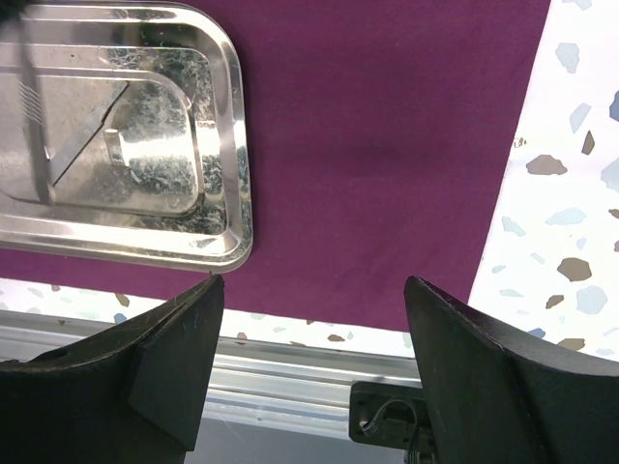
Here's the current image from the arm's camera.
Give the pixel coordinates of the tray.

(145, 150)

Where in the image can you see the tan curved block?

Not found

